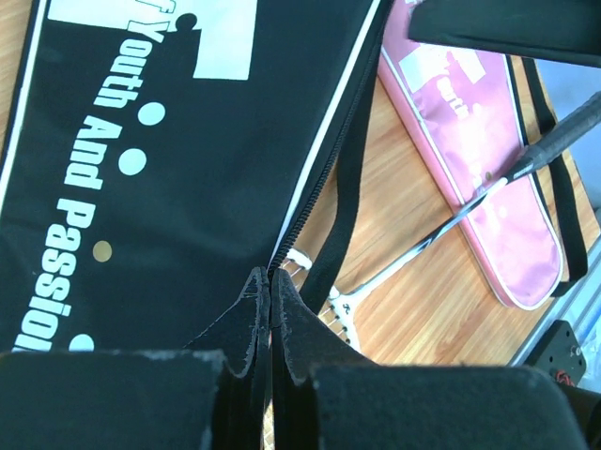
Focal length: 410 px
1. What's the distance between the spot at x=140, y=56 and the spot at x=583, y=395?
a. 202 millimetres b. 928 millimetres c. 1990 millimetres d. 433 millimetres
d
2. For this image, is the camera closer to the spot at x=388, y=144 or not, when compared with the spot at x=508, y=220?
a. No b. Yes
b
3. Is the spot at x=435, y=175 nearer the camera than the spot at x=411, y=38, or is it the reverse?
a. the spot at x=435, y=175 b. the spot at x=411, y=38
b
